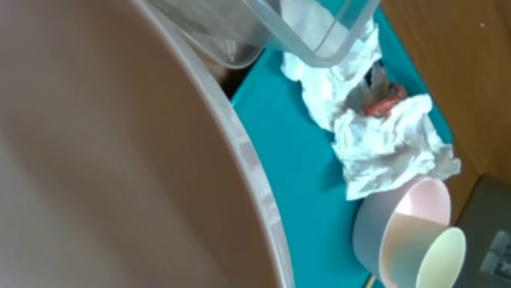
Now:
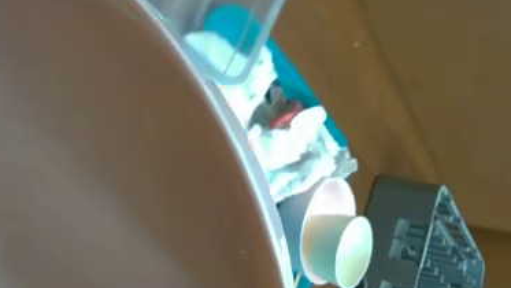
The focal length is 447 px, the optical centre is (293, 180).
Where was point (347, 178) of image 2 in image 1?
[446, 181]
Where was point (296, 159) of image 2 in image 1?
[390, 152]
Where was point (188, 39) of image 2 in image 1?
[284, 6]
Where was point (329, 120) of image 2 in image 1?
[435, 110]
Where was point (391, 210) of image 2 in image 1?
[491, 220]
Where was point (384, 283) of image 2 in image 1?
out of view
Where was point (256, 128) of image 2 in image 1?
[349, 114]
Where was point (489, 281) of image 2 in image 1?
out of view
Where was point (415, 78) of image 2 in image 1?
out of view
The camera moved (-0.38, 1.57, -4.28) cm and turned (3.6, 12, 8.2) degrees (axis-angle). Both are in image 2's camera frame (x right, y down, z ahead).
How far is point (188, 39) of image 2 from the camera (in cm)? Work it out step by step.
In image 1: (284, 6)
Lens distortion: small
Without the rotation = (284, 6) rotated by (-3.6, -12, -8.2) degrees = (167, 42)
Disparity in x = 167 − 188 = -21 px
Pixels from centre = 167 − 293 = -126 px
Depth = (focal length × move right − pixels from centre × move ahead) / disparity = (447 × (-0.38) − (-126) × (-4.28)) / (-21) = (-169.86 − 539.28) / (-21) = -709.14 / (-21) = 33.8 cm
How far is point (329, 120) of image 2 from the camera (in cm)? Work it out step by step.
In image 1: (435, 110)
Lens distortion: small
Without the rotation = (435, 110) rotated by (-3.6, -12, -8.2) degrees = (328, 129)
Disparity in y = 129 − 120 = 9 px, too small to triangulate
Estimated depth ≈ 53.8 cm
